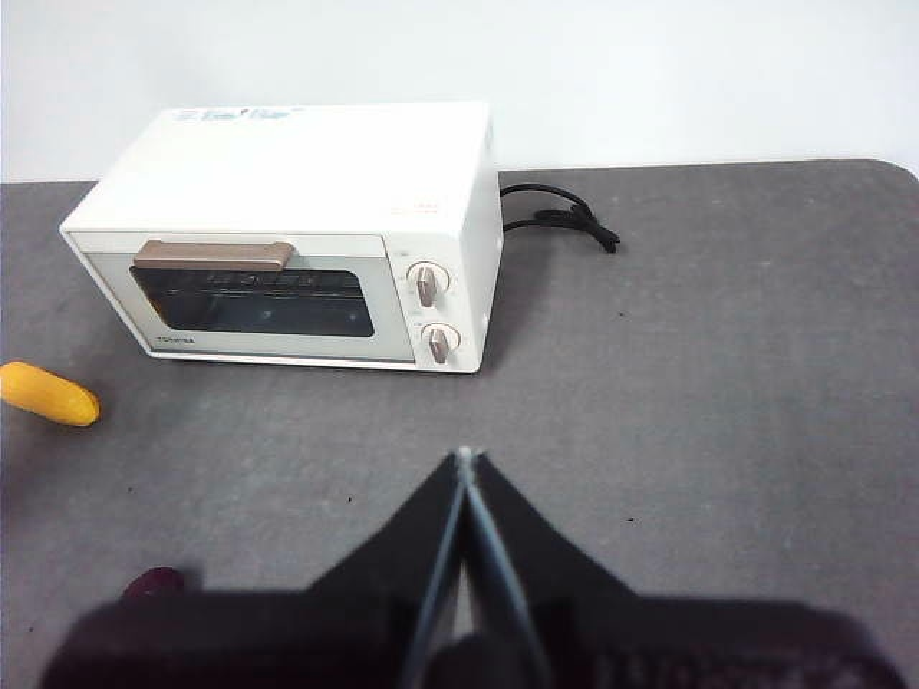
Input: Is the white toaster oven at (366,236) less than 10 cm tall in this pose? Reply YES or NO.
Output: NO
